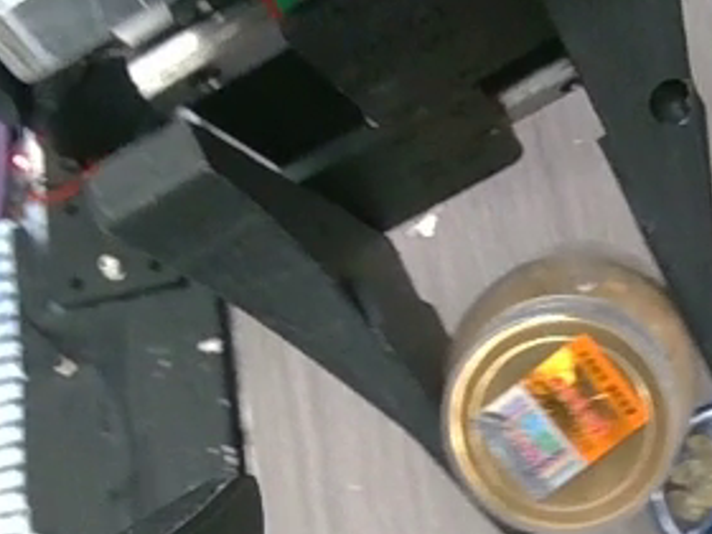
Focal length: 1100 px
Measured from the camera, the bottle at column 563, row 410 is 18 cm away.
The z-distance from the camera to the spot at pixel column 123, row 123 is 22 cm.
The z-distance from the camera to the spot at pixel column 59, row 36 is 14 cm.
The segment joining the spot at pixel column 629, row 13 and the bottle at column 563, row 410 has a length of 7 cm.
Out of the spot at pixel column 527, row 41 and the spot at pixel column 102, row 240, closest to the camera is the spot at pixel column 527, row 41.
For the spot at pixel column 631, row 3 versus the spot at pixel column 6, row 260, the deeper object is the spot at pixel column 6, row 260.
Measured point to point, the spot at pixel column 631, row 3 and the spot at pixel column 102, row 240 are 43 cm apart.
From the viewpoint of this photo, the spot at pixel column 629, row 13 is 18 cm away.
